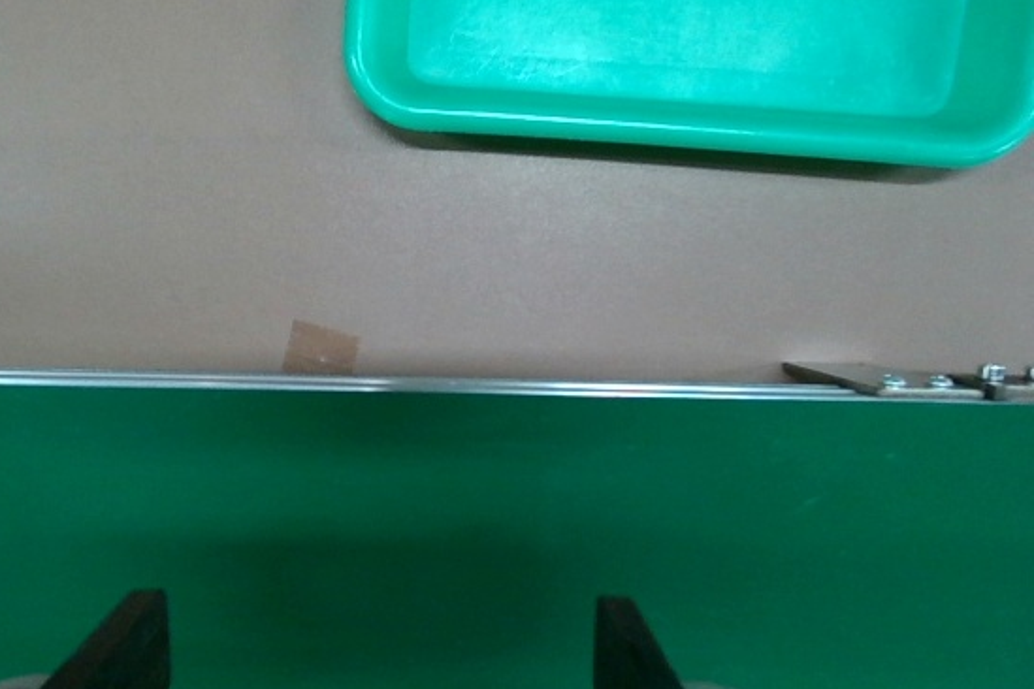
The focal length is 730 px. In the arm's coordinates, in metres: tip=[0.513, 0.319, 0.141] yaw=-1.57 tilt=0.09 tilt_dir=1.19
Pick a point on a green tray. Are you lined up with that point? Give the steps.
Green tray: at (660, 127)
Where the gripper would land: (419, 512)
Gap right in the picture ≈ 0.086 m
Gap up in the picture ≈ 0.130 m
Picture right, in the arm's axes = (cos(yaw), sin(yaw)) = (cos(-1.57), sin(-1.57)) = (0.001, -1.000)
Picture up, in the arm's axes = (-sin(yaw), cos(yaw)) = (1.000, 0.001)
Move = gap right × picture right + gap up × picture up = 0.086 × (0.001, -1.000) + 0.130 × (1.000, 0.001) = (0.130, -0.086) m
Target = tip + move = (0.513, 0.319) + (0.130, -0.086) = (0.643, 0.233) m
Length of the move = √(0.130² + (-0.086)²) = 0.156 m
Lined up (within 0.02 m)? 0.156 ≥ 0.02, so no
